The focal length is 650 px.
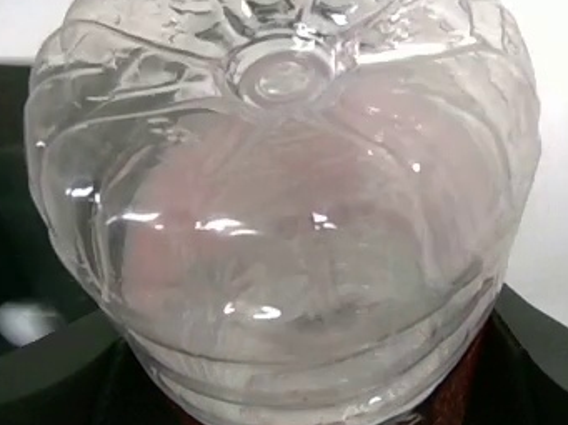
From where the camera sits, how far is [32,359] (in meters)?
0.091

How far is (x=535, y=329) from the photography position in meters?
0.093

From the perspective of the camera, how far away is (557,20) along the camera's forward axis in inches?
14.86

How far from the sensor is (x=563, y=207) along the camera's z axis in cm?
40.0

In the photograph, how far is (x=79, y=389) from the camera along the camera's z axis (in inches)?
3.16

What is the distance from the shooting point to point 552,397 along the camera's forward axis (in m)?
0.068

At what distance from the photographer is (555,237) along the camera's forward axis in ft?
1.335

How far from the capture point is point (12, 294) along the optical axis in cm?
44.0

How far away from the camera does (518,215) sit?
0.405 meters
